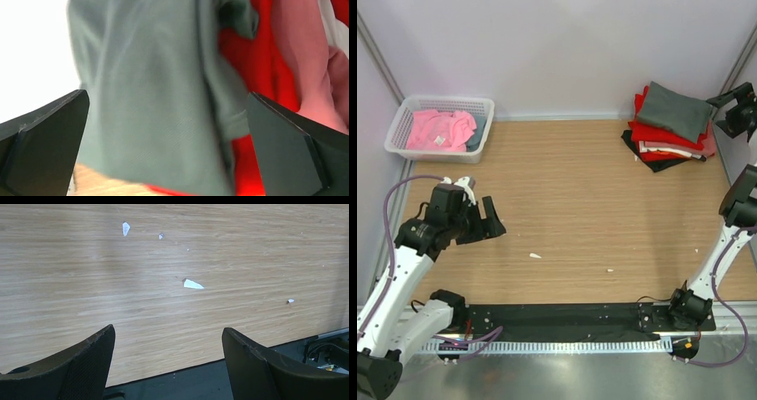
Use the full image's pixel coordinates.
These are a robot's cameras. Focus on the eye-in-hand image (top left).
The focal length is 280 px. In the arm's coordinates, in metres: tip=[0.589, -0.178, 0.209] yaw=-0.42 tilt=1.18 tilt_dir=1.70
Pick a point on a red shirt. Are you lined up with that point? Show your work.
Red shirt: at (254, 60)
Going straight down, the gripper lands at: (232, 95)
Offset right in the picture ≈ 0.004 m
Offset up in the picture ≈ 0.024 m
Picture right, in the arm's axes = (cos(yaw), sin(yaw)) = (cos(-0.42), sin(-0.42)) = (0.913, -0.408)
Picture up, in the arm's axes = (-sin(yaw), cos(yaw)) = (0.408, 0.913)
Move = offset right × picture right + offset up × picture up = 0.004 × (0.913, -0.408) + 0.024 × (0.408, 0.913) = (0.013, 0.020) m
Goal = tip + move = (0.589, -0.178) + (0.013, 0.020) = (0.602, -0.158) m
Length of the move = √(0.013² + 0.020²) = 0.024 m
Lined up (within 0.02 m)? 0.024 ≥ 0.02, so no
